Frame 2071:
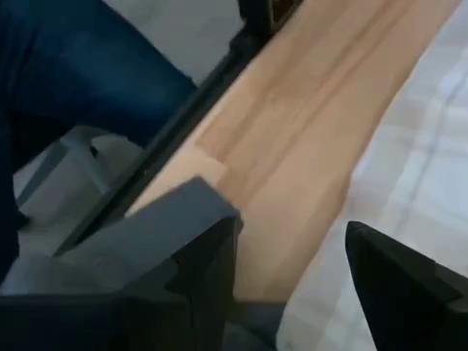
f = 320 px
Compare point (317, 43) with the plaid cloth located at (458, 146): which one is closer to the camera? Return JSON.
{"result": "plaid cloth located at (458, 146)"}

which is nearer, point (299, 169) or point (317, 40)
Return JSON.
{"result": "point (299, 169)"}

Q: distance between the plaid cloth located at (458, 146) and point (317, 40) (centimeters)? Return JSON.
{"result_cm": 12.6}

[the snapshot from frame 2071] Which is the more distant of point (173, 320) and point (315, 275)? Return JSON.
{"result": "point (315, 275)"}

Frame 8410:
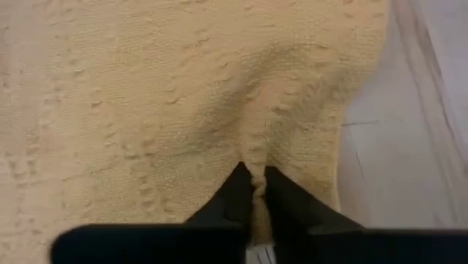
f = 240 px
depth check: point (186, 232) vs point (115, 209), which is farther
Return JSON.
{"result": "point (115, 209)"}

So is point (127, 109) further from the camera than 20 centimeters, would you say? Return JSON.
{"result": false}

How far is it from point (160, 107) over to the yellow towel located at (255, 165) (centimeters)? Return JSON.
{"result_cm": 4.9}

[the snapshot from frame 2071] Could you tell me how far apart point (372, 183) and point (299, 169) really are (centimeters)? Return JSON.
{"result_cm": 4.5}

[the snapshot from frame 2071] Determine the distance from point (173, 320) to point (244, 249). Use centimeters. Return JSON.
{"result_cm": 13.3}

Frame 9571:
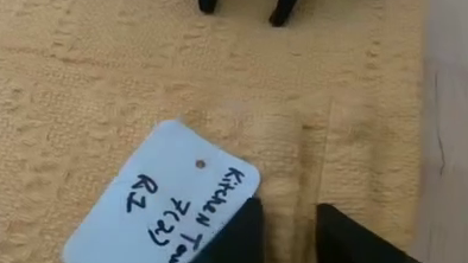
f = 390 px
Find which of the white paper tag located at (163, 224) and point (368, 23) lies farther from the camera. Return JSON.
{"result": "point (368, 23)"}

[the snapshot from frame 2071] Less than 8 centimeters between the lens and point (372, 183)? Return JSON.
{"result": false}

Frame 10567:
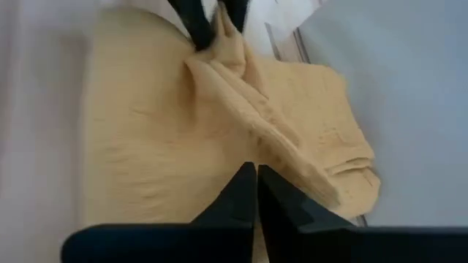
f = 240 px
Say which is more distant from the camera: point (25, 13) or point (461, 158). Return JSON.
{"result": "point (461, 158)"}

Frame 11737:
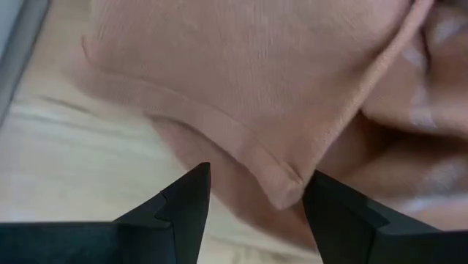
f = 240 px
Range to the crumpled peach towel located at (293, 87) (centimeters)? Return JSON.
{"result_cm": 11.1}

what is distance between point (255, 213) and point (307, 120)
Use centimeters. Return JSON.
{"result_cm": 5.3}

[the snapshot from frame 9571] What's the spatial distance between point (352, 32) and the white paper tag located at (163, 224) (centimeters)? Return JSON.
{"result_cm": 9.2}

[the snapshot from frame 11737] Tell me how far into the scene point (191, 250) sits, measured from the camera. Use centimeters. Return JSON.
{"result_cm": 7.5}

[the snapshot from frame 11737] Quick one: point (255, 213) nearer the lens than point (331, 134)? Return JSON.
{"result": false}

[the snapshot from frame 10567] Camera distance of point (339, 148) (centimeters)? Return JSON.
{"result_cm": 22.4}

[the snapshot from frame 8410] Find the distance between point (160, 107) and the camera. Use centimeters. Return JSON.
{"result_cm": 10.5}

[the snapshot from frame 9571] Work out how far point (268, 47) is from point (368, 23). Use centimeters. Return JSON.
{"result_cm": 3.9}

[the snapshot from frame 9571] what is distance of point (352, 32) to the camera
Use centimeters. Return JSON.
{"result_cm": 13.6}

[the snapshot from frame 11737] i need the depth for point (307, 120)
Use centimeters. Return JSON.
{"result_cm": 10.3}

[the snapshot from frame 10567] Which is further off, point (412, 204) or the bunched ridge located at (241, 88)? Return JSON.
{"result": "point (412, 204)"}

